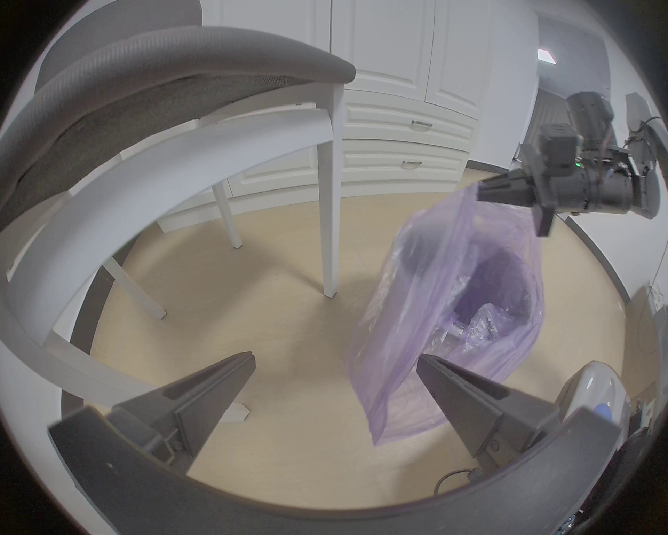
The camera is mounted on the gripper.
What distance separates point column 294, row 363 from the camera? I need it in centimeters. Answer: Point column 294, row 363 sits about 34.3 centimetres away.
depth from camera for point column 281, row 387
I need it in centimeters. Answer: Around 30.9 centimetres.
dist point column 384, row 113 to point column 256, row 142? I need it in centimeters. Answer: It's about 69.8 centimetres.
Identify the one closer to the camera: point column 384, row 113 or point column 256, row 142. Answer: Going with point column 256, row 142.
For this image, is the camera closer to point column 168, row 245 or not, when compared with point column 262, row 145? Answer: No
